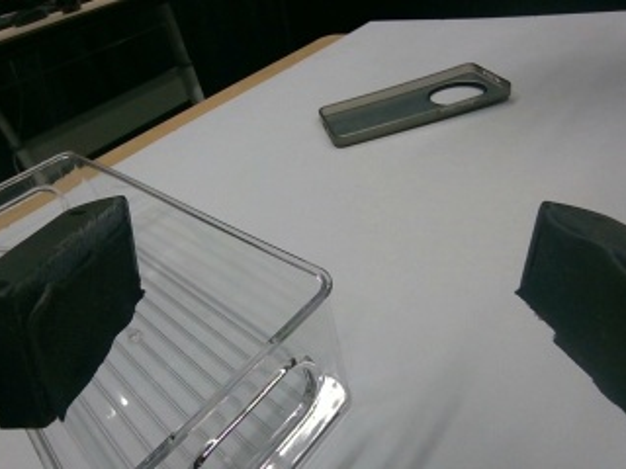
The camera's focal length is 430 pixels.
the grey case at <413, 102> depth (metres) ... 0.42
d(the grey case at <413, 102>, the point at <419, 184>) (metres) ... 0.14
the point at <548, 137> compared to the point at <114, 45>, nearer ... point at <548, 137>
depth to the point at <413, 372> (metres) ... 0.20
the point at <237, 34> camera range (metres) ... 2.38
